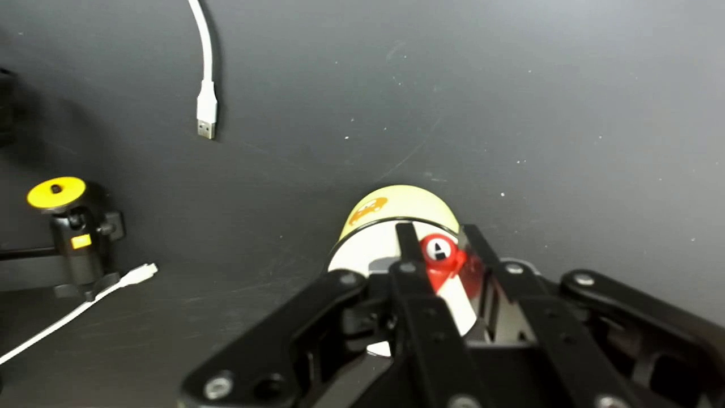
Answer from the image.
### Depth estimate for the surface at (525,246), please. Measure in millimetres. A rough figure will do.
Depth: 324 millimetres.

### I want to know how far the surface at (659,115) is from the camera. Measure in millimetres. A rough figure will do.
That's 285 millimetres.

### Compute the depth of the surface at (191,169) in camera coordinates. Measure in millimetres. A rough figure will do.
About 322 millimetres from the camera.

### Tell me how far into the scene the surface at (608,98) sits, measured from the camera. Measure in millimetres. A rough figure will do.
Looks like 283 millimetres.

